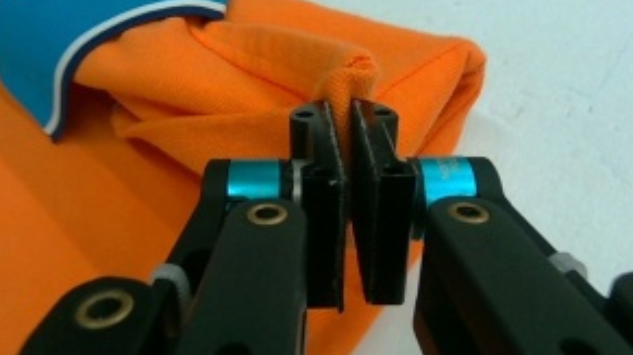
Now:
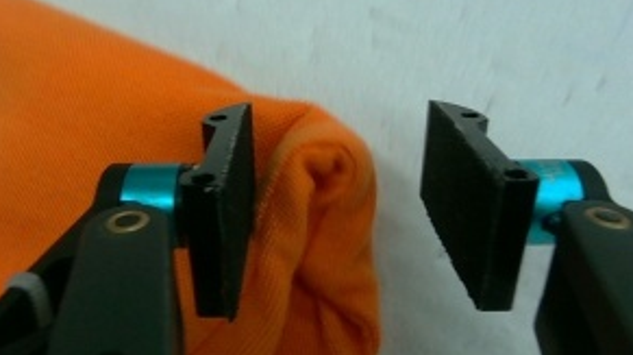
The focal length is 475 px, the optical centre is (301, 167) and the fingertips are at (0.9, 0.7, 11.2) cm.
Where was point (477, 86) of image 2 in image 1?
[512, 100]
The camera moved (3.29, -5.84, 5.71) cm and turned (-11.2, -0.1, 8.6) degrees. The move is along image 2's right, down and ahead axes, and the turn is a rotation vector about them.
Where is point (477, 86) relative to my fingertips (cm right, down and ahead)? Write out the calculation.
Match in image 1: (512, 100)
Lens distortion: small
Corrected for the turn = (512, 100) rotated by (11.2, 0.1, -8.6) degrees = (504, -32)
Disparity in y = -32 - 86 = -118 px
Pixels from centre = -32 - 167 = -199 px
Depth = (focal length · move down - pixels from centre · move ahead) / disparity = (475 · (-5.84) - (-199) · 5.71) / (-118) = (-2774 - (-1136.29)) / (-118) = -1637.71 / (-118) = 13.9 cm
Right of the camera = (x - centre x) · depth / focal length = (477 - 301) · 13.9 / 475 = 5.2 cm
Down from the camera = (y - centre y) · depth / focal length = (86 - 167) · 13.9 / 475 = -2.4 cm
Offset = (right, down, depth) - fingertips = (5.2, -2.4, 13.9) - (0.9, 0.7, 11.2) = (4.3, -3.1, 2.7) cm
Would closing now pinch that exact spot? no
